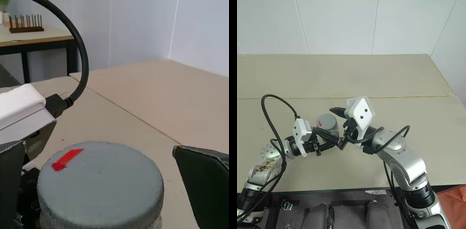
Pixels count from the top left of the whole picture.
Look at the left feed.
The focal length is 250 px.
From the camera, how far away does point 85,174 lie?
0.297ft

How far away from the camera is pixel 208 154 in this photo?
0.083 m

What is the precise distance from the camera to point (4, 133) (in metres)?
0.112

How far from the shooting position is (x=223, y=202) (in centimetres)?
7.5

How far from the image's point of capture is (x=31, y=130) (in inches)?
4.67

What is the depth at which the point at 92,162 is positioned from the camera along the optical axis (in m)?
0.099

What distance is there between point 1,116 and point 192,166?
8.5cm

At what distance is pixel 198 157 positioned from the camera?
0.088 m

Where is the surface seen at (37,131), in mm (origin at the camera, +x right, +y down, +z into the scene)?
(-40, 8, 123)

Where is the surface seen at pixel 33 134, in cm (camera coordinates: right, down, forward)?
(-4.1, 1.0, 12.3)

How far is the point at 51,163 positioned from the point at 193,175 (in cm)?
5.7

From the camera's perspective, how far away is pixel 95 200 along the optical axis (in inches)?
3.12

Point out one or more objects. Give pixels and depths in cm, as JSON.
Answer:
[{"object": "lid", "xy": [99, 187], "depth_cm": 8.5}]

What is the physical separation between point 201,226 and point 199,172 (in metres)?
0.018
